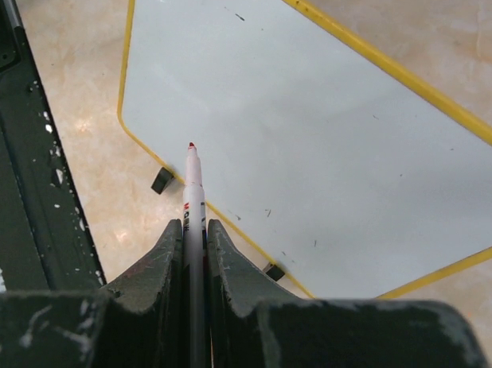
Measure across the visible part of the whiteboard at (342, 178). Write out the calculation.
Real size ≈ 30.3 cm
Edges: (131, 31), (458, 259)
Size in pixels = √((458 − 131)² + (259 − 31)²) = 399 px
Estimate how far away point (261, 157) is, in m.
0.281
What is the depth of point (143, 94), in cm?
33.5
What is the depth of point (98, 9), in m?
0.422
